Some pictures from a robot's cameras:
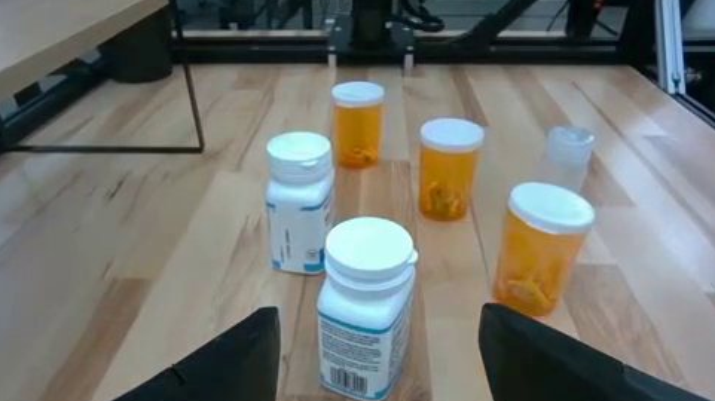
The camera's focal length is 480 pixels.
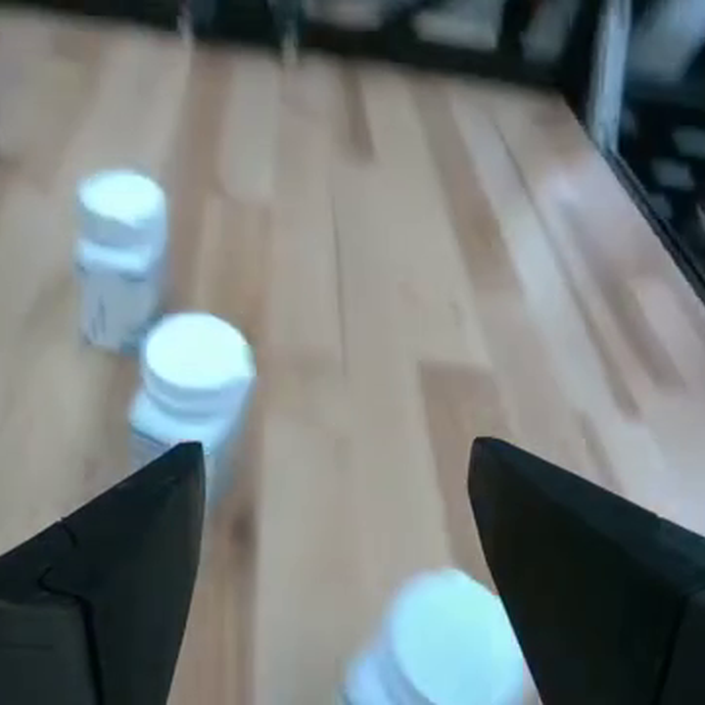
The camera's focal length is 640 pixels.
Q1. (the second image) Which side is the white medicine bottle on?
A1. left

